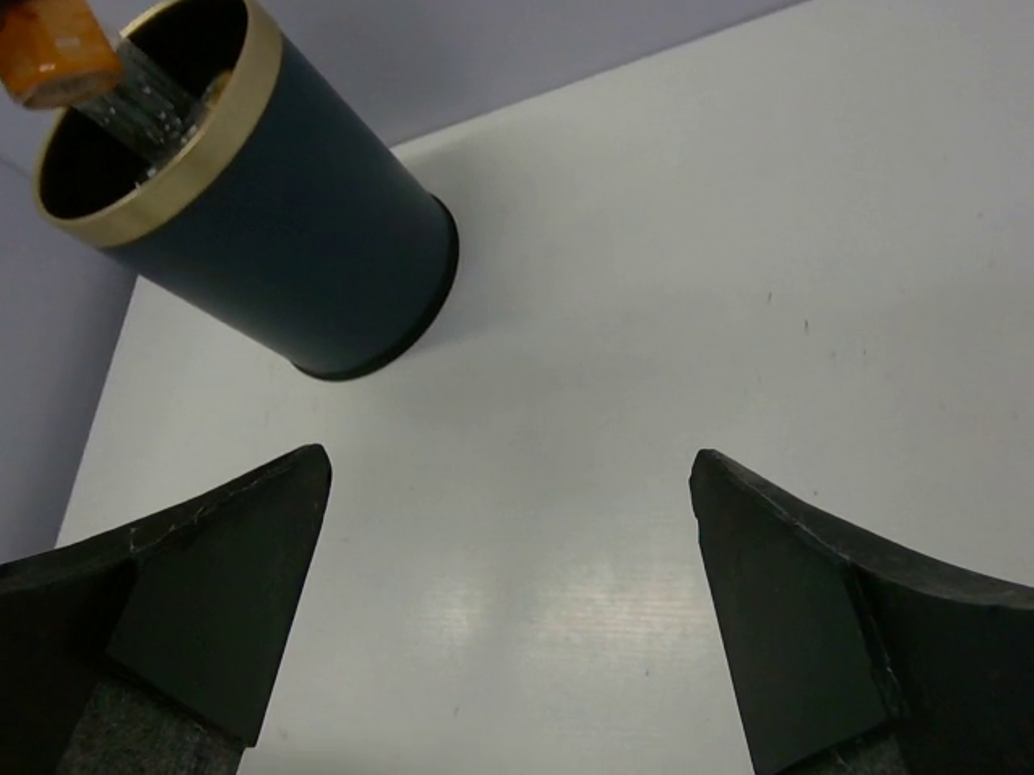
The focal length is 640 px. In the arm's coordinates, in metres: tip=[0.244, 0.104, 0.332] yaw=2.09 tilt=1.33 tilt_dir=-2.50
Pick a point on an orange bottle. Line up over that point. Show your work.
Orange bottle: pixel (58, 60)
Where the gripper would land: (745, 599)
Error right in the picture ≈ -0.280 m
Error up in the picture ≈ 0.268 m
Picture right, in the arm's axes = (cos(yaw), sin(yaw)) = (cos(2.09), sin(2.09)) = (-0.496, 0.868)
Picture up, in the arm's axes = (-sin(yaw), cos(yaw)) = (-0.868, -0.496)
Move = error right * picture right + error up * picture up = -0.280 * (-0.496, 0.868) + 0.268 * (-0.868, -0.496) = (-0.094, -0.376) m
New position = tip + move = (0.244, 0.104) + (-0.094, -0.376) = (0.150, -0.272) m
Distance to move = sqrt((-0.094)^2 + (-0.376)^2) = 0.388 m
Lined up to begin with (within 0.02 m)? 0.388 >= 0.02, so no
